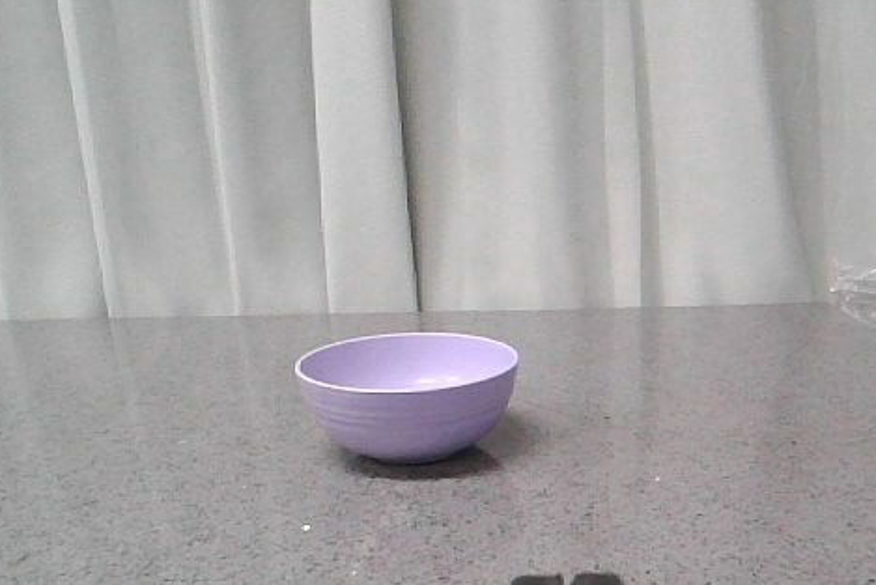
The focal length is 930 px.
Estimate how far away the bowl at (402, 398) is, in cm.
53.1
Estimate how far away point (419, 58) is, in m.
0.93
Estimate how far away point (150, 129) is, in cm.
93.1
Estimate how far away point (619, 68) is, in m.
0.92
